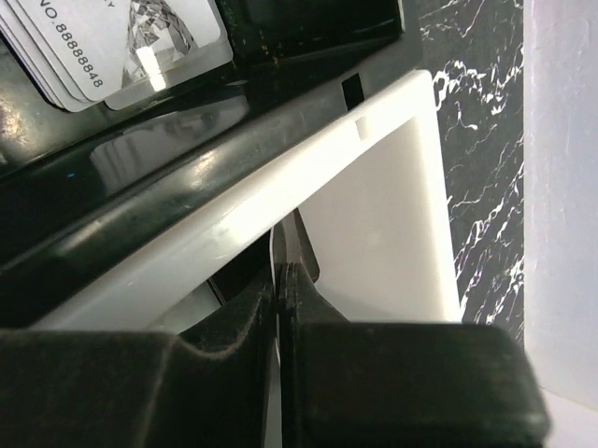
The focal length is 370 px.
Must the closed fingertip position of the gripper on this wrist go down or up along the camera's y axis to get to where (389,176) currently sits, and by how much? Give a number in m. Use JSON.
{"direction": "up", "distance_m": 0.034}

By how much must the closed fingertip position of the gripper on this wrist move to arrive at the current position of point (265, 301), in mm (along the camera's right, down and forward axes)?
(-1, 4, -47)

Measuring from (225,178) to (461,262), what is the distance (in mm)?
328

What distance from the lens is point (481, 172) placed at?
0.344m

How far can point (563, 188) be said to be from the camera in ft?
1.437

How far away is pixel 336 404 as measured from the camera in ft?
0.097

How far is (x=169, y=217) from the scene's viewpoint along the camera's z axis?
62 millimetres

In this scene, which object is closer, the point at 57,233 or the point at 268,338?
the point at 57,233

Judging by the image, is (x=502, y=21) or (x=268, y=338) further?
(x=502, y=21)

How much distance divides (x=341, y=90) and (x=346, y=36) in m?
0.035

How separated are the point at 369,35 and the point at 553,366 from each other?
0.694 metres

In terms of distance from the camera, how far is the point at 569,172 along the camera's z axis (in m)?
0.424

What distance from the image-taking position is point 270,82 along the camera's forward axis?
102mm

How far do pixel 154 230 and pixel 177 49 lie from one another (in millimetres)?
88

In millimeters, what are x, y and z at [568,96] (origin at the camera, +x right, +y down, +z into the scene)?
(285, -139, 386)

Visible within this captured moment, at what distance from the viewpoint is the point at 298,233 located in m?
0.175

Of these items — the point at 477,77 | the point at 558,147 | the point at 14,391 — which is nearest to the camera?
the point at 14,391

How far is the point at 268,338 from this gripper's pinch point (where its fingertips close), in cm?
4.6

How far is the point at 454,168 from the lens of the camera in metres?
0.303

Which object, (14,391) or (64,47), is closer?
(14,391)

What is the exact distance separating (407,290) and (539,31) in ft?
1.230

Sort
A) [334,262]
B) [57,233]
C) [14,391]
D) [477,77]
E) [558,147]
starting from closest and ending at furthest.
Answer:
[14,391], [57,233], [334,262], [477,77], [558,147]

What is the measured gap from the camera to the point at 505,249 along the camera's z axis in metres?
0.434

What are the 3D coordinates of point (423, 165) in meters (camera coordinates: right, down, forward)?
(0.039, -0.019, 0.115)

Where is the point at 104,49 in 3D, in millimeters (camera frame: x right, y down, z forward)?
(-58, -53, 107)

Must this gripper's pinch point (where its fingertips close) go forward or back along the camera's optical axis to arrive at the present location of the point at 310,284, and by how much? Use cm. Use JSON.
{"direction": "back", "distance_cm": 3.5}

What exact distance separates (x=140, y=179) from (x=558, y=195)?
1.703 ft
